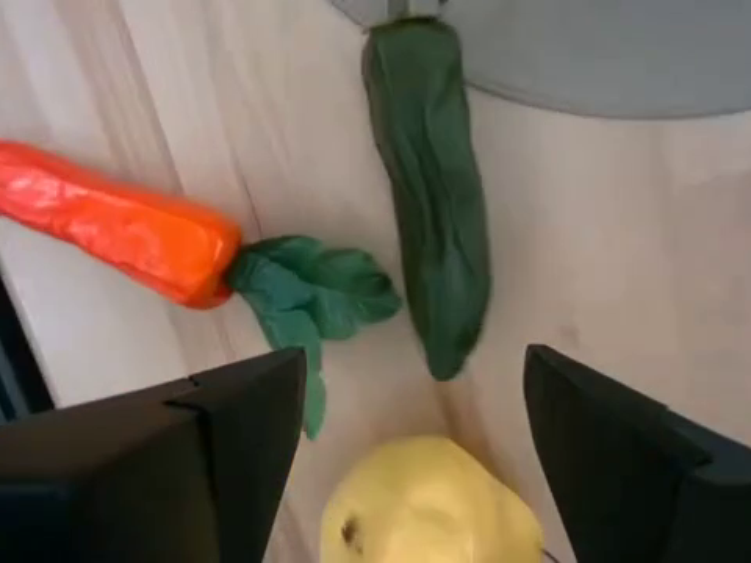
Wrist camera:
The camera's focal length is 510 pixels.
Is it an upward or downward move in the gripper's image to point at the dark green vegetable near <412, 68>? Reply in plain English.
Up, as the camera sees it.

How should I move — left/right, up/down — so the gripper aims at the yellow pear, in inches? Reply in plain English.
About 0.3 in right and 3.4 in down.

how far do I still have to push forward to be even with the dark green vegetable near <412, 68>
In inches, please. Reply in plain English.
Close to 3.3 in.

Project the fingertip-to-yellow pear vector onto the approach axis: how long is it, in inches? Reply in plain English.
About 1.9 in.

